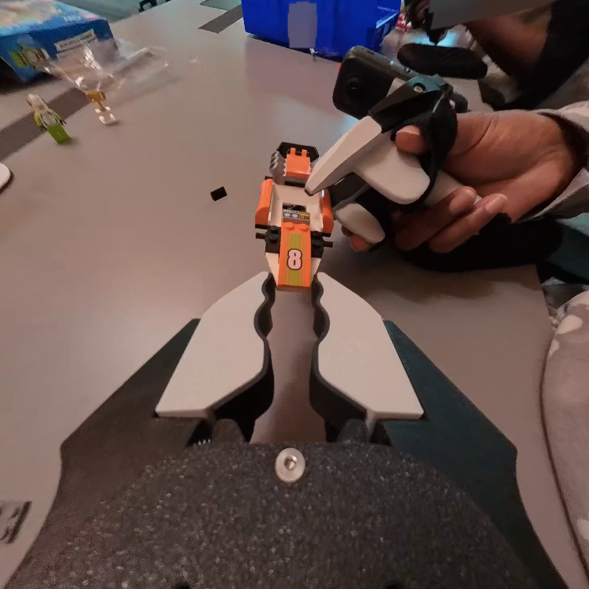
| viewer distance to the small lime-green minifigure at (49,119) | 11 in |
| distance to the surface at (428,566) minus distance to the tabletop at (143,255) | -7 in |
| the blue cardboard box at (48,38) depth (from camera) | 13 in |
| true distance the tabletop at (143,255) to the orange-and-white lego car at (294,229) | 6 in |
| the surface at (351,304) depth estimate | 4 in |
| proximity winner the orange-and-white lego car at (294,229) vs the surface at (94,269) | The orange-and-white lego car at (294,229) |
